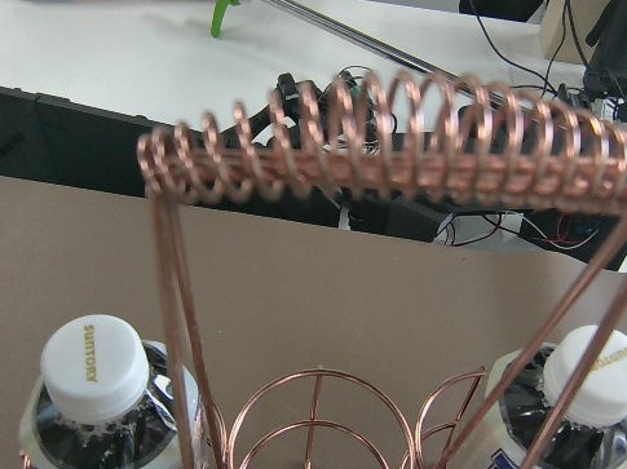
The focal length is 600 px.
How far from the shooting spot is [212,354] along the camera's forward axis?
43.7 centimetres

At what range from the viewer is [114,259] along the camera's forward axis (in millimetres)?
493

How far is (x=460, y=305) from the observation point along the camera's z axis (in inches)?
19.00

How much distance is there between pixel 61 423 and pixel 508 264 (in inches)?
16.07

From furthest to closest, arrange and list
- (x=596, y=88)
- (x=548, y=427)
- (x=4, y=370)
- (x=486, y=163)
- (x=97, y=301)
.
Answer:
(x=596, y=88) → (x=97, y=301) → (x=4, y=370) → (x=548, y=427) → (x=486, y=163)

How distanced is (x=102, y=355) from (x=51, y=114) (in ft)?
1.439

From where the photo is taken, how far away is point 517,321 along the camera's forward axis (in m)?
0.476

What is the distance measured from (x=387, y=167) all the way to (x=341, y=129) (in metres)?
0.019

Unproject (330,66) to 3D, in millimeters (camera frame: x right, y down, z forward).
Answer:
(25, -252, 908)

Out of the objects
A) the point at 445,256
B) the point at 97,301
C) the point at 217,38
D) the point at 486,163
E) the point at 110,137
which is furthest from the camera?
the point at 217,38

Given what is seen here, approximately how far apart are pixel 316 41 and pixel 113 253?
0.585 metres

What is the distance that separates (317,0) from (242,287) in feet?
2.452

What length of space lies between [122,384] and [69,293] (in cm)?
31.0

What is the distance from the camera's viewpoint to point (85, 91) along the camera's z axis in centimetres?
82.1

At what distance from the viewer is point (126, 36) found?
92.7 cm

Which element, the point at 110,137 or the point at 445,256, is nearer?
the point at 445,256

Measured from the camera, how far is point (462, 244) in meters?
0.632

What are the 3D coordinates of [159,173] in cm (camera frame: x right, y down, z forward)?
(-2.4, -1.0, 9.5)

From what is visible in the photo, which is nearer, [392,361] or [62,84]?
[392,361]

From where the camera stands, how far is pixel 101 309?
0.458m

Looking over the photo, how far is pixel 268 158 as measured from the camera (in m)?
0.094

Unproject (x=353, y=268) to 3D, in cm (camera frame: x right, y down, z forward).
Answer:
(3.4, 2.8, 50.2)

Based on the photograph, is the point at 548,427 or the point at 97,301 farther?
the point at 97,301
